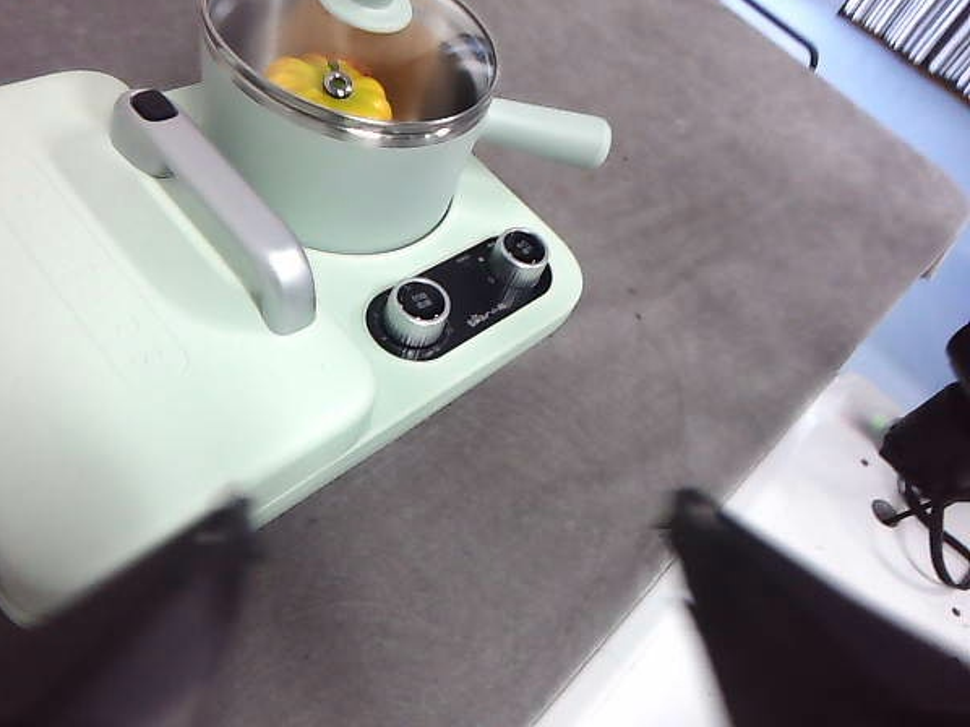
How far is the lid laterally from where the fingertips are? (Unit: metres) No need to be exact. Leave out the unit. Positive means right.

-0.06

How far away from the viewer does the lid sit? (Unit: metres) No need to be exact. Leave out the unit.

0.36

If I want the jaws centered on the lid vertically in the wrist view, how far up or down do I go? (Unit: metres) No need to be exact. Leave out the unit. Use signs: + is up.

0.06

